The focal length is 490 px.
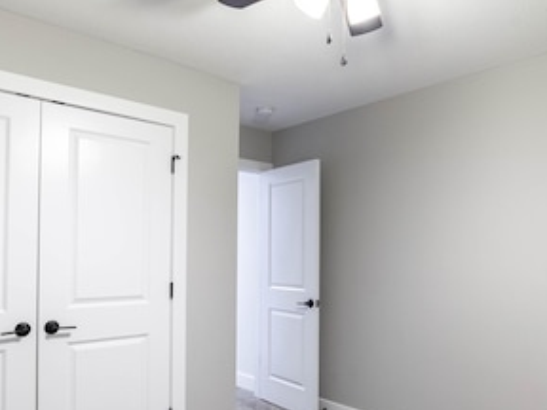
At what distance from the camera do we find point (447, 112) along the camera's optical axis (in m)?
3.22

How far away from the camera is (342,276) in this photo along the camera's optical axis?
3.84 metres

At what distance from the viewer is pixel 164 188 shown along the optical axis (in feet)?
9.65

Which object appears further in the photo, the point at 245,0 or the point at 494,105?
the point at 494,105

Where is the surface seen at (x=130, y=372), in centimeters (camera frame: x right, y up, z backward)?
(-80, -96, -273)

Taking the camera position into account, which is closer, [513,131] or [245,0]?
[245,0]

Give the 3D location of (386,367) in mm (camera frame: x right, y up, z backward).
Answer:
(837, -1196, -3410)

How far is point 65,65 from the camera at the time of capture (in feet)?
8.78

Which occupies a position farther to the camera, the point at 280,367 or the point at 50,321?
the point at 280,367

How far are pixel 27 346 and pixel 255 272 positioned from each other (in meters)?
2.27

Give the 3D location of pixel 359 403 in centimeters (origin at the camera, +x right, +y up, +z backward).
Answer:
(68, -154, -358)

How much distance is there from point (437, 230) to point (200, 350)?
68.3 inches

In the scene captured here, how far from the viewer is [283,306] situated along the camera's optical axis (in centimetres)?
401

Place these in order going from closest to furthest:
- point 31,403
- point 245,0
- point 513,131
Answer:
point 245,0, point 31,403, point 513,131

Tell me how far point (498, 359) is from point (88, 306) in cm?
238

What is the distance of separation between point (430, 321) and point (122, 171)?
2.16m

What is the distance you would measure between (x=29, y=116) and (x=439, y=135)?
7.94 feet

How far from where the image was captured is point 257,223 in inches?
173

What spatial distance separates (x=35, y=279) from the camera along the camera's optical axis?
8.09ft

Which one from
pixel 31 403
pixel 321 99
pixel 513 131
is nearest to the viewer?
pixel 31 403

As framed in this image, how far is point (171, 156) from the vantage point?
2.99m

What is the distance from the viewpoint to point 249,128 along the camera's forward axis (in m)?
4.50

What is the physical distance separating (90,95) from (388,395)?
274 centimetres
